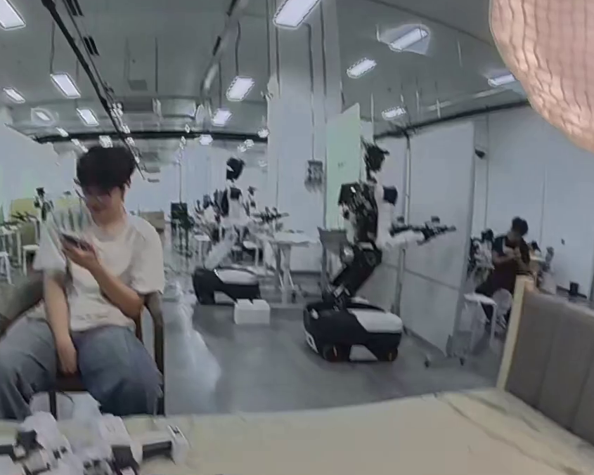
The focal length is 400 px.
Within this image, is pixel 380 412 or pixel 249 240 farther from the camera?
pixel 249 240

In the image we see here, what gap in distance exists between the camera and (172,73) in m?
7.722

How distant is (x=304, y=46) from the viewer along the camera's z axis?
621.3 centimetres

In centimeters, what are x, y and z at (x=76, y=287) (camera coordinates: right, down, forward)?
(-78.1, 15.4, 126.4)

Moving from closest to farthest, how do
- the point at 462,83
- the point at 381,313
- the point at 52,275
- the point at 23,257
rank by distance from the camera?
the point at 52,275, the point at 381,313, the point at 23,257, the point at 462,83

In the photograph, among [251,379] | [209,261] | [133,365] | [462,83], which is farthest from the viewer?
[462,83]

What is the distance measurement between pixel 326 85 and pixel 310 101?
15.85 inches

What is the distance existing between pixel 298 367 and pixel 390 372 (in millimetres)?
662

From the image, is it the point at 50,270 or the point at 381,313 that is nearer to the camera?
the point at 50,270

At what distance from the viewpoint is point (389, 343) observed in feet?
9.293

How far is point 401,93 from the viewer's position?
8.590 meters

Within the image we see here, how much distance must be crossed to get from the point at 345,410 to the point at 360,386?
142.8cm

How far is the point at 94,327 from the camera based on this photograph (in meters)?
1.188

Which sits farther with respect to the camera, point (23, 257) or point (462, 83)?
point (462, 83)

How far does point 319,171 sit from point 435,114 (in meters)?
4.360

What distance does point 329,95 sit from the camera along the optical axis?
631.9 centimetres

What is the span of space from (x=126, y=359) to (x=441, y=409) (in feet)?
3.135

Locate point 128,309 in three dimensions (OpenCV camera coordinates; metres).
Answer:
(-0.613, 0.253, 1.348)

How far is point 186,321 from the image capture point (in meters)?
3.459

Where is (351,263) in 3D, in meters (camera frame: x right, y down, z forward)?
(0.396, 0.175, 2.937)

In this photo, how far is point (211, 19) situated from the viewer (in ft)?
21.397

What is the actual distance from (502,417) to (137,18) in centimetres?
752.7

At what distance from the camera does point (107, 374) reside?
3.186 ft
